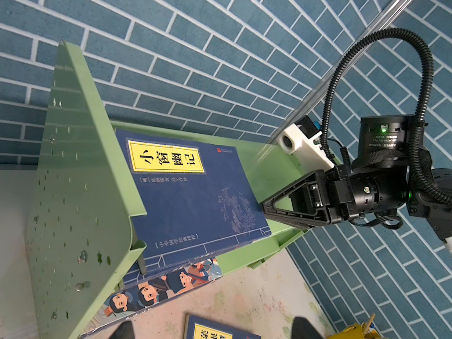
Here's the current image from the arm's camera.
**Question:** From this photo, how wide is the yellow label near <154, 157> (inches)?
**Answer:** 1.2 in.

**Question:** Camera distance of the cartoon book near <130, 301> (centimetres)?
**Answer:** 32.5 cm.

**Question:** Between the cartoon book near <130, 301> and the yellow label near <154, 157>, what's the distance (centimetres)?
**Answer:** 18.7 cm.

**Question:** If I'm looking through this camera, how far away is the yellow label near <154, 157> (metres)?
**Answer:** 0.257 m.

